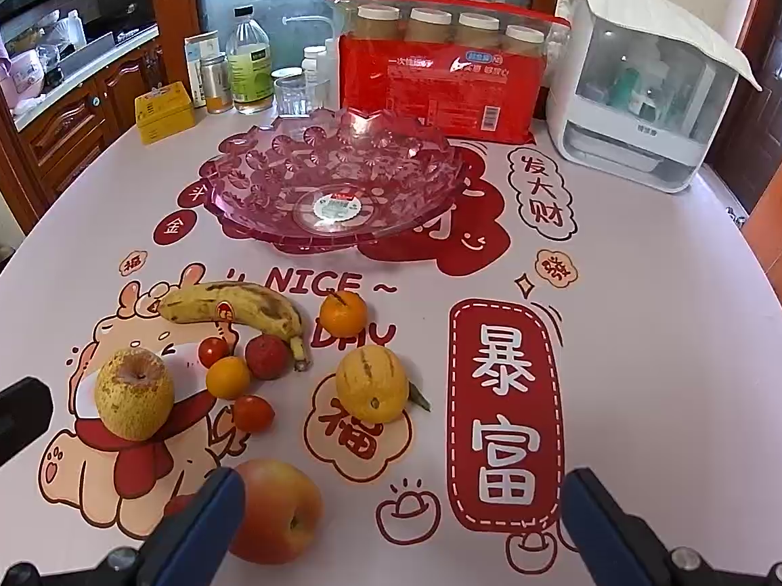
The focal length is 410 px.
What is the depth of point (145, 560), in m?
0.067
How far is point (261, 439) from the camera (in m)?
0.288
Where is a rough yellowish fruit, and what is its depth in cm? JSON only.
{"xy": [135, 392], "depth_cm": 24.3}
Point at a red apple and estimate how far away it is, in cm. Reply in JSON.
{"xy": [282, 514], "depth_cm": 21.1}
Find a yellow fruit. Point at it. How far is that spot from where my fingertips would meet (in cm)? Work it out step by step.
Where the fingertips would meet: at (405, 469), depth: about 12.9 cm
Yellow fruit: at (372, 382), depth: about 26.6 cm
Forward = object depth - fingertip depth = 26.6 - 12.9 = 13.7 cm
Right of the fingertips: about -2.0 cm
Down from the fingertips: about -1.9 cm
Straight-line distance = sqrt(forward^2 + right^2 + down^2) = sqrt(13.7^2 + (-2.0)^2 + (-1.9)^2) = 14.0 cm
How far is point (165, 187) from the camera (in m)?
0.456
